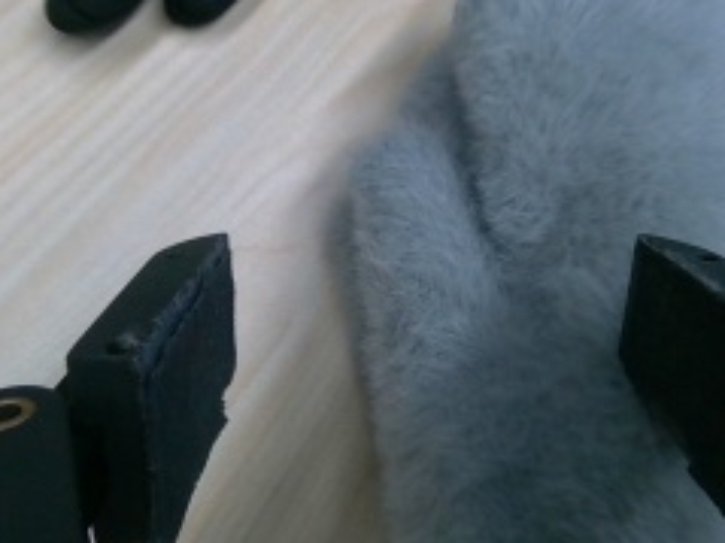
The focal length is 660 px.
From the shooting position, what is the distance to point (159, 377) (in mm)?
73

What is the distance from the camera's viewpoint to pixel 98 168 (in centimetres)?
17.7

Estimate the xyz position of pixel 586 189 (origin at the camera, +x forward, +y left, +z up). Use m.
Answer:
(0.143, -0.049, 0.018)

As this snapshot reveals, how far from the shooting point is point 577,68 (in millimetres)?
157

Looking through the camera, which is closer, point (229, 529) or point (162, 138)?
point (229, 529)

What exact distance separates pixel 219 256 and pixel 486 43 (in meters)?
0.10

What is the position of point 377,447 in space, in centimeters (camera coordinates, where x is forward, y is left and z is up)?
(15.9, -0.4, -4.2)

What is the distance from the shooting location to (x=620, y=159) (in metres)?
0.14

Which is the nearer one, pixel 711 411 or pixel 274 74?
pixel 711 411

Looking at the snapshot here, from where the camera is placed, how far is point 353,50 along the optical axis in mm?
209

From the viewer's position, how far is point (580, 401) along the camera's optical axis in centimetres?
11.9

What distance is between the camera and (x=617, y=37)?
0.16m

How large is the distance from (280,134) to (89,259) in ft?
0.21

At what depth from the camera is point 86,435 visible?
7.0cm

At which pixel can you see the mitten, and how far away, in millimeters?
(596, 225), 137 millimeters

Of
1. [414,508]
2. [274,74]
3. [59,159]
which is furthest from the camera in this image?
[274,74]

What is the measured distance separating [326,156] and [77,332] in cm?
8.2
